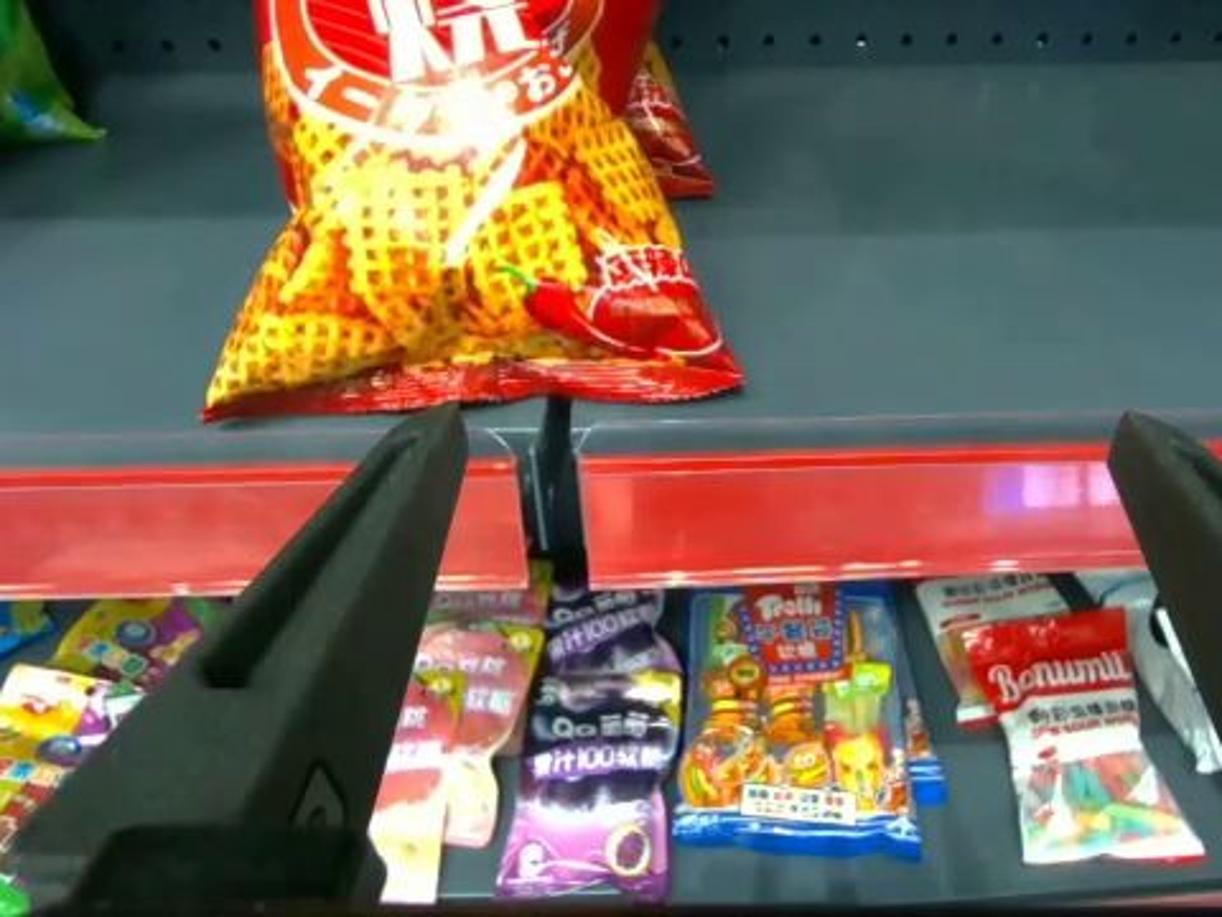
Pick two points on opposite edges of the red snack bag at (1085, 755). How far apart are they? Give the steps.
Physical size ≈ 13.8 cm
Edges: (1048, 621), (1113, 854)
Size in pixels = √((1113 − 1048)² + (854 − 621)²) = 242 px
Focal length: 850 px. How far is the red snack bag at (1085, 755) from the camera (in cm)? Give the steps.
Depth = focal length × physical size ÷ size in pixels = 850 × 13.8 ÷ 242 = 48.5 cm
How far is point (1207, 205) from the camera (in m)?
0.31
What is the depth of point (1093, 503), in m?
0.22
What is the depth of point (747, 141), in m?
0.34
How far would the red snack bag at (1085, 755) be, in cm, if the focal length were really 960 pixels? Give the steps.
Depth = focal length × physical size ÷ size in pixels = 960 × 13.8 ÷ 242 = 54.7 cm
